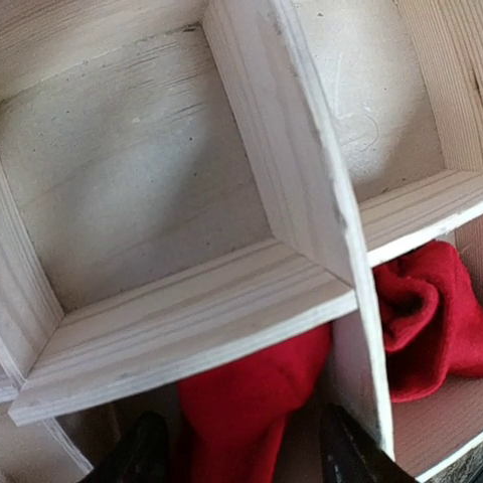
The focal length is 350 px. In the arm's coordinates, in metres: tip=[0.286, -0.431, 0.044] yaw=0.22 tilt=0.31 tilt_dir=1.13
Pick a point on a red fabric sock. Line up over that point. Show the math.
Red fabric sock: at (440, 334)
Going straight down, the gripper lands at: (243, 423)
Gap right in the image ≈ 0.044 m
Gap up in the image ≈ 0.032 m
Image right, in the arm's axes = (cos(yaw), sin(yaw)) = (cos(0.22), sin(0.22)) = (0.976, 0.218)
Image up, in the arm's axes = (-sin(yaw), cos(yaw)) = (-0.218, 0.976)
Move = gap right × image right + gap up × image up = 0.044 × (0.976, 0.218) + 0.032 × (-0.218, 0.976) = (0.036, 0.041) m
New position = tip + move = (0.286, -0.431) + (0.036, 0.041) = (0.322, -0.390) m
Length of the move = √(0.036² + 0.041²) = 0.055 m
Lined up to begin with (within 0.02 m)? 0.055 ≥ 0.02, so no
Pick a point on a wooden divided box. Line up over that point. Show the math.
Wooden divided box: at (171, 185)
Going straight down, the gripper lands at: (243, 423)
Gap right in the image ≈ -0.016 m
Gap up in the image ≈ 0.066 m
Image right, in the arm's axes = (cos(yaw), sin(yaw)) = (cos(0.22), sin(0.22)) = (0.976, 0.218)
Image up, in the arm's axes = (-sin(yaw), cos(yaw)) = (-0.218, 0.976)
Move = gap right × image right + gap up × image up = -0.016 × (0.976, 0.218) + 0.066 × (-0.218, 0.976) = (-0.030, 0.061) m
New position = tip + move = (0.286, -0.431) + (-0.030, 0.061) = (0.256, -0.370) m
Length of the move = √((-0.030)² + 0.061²) = 0.068 m
Lined up to begin with (within 0.02 m)? 0.068 ≥ 0.02, so no
